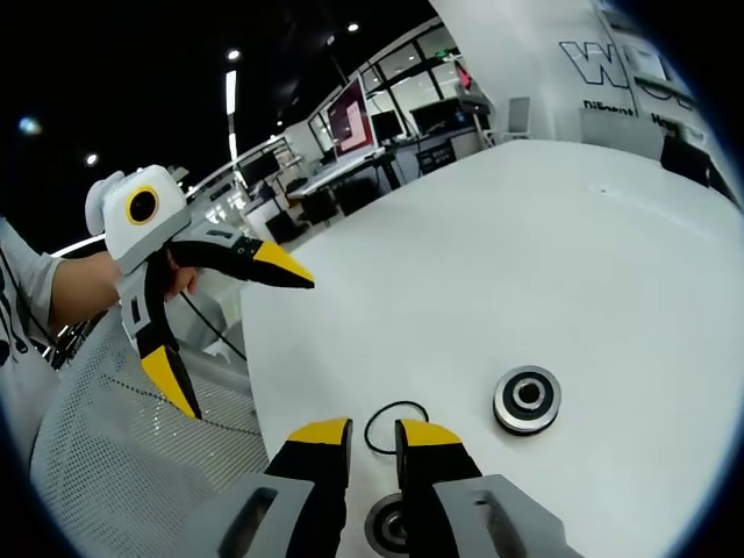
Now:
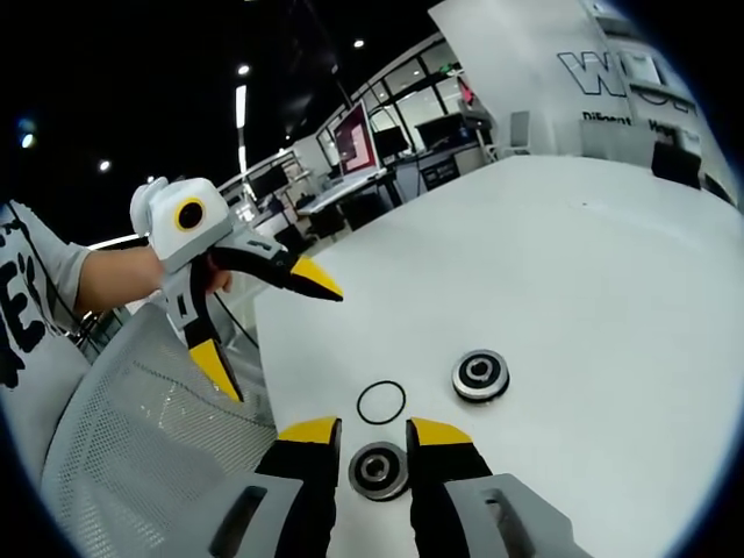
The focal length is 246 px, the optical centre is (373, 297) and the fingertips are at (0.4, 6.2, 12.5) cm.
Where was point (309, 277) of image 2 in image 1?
[276, 263]
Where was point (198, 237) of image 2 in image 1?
[152, 231]
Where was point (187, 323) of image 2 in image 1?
[139, 330]
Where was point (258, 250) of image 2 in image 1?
[218, 239]
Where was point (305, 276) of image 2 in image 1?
[270, 262]
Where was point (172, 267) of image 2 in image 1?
[127, 268]
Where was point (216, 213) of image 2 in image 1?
[172, 202]
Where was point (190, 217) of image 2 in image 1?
[142, 209]
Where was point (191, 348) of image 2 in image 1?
[143, 357]
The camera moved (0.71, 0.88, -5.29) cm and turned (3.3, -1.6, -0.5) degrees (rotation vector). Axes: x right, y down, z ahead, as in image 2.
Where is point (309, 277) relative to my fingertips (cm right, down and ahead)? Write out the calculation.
In image 1: (276, 263)
Lens distortion: too large to triangulate
Depth ≈ 19.2 cm
Right of the camera = (x - centre x) · depth / focal length = (309 - 373) · 19.2 / 246 = -5.0 cm
Down from the camera = (y - centre y) · depth / focal length = (277 - 297) · 19.2 / 246 = -1.6 cm
Offset = (right, down, depth) - fingertips = (-5.0, -1.6, 19.2) - (0.4, 6.2, 12.5) = (-5.4, -7.8, 6.7) cm
Between the fingers? no
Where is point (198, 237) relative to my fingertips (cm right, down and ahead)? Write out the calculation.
In image 1: (152, 231)
Lens distortion: too large to triangulate
Depth ≈ 16.4 cm
Right of the camera ≈ -14.7 cm
Down from the camera ≈ -5.0 cm
Offset = (right, down, depth) - fingertips = (-14.7, -5.0, 16.4) - (0.4, 6.2, 12.5) = (-15.1, -11.2, 3.9) cm
Between the fingers? no
